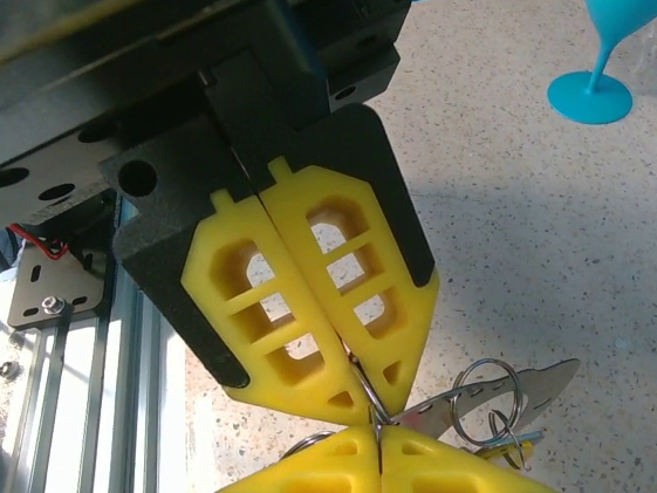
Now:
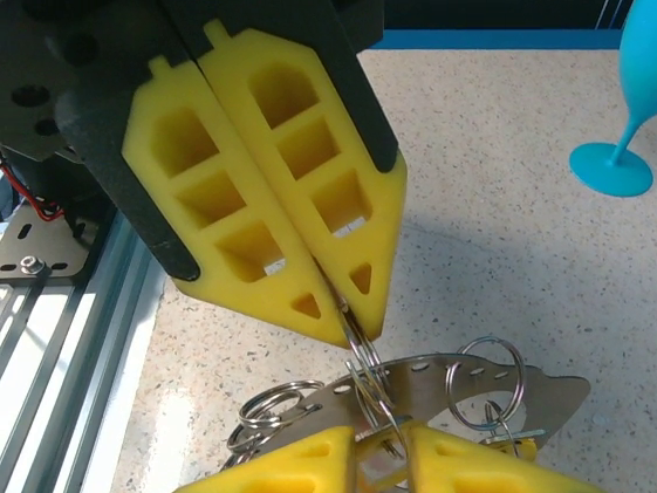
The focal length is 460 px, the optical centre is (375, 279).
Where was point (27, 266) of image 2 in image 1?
[49, 307]
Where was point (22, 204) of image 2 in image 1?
[25, 246]
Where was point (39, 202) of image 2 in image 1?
[42, 241]
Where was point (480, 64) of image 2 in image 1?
[440, 13]
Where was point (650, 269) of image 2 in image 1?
[644, 191]
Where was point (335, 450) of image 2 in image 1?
on the gripper
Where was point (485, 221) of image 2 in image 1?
[478, 174]
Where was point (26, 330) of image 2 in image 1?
[65, 368]
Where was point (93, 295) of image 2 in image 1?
[118, 322]
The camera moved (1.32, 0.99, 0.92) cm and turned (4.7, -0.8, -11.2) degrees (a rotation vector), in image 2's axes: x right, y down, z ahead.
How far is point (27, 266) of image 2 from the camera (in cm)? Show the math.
Match in image 1: (49, 307)
Lens distortion: small
Without the rotation = (49, 307) rotated by (-4.7, 0.8, 11.2) degrees = (55, 281)
Parallax in x = 55 − 27 = 28 px
Pixels from centre = 55 − 375 = -320 px
Depth = (focal length × move right − pixels from centre × move ahead) / parallax = (460 × 1.32 − (-320) × 0.92) / 28 = (607.2 − (-294.4)) / 28 = 901.6 / 28 = 32.2 cm
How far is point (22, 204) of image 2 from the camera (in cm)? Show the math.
Match in image 1: (25, 246)
Lens distortion: small
Without the rotation = (25, 246) rotated by (-4.7, 0.8, 11.2) degrees = (47, 218)
Parallax in x = 47 − 22 = 25 px
Pixels from centre = 47 − 375 = -328 px
Depth = (focal length × move right − pixels from centre × move ahead) / parallax = (460 × 1.32 − (-328) × 0.92) / 25 = (607.2 − (-301.76)) / 25 = 908.96 / 25 = 36.4 cm
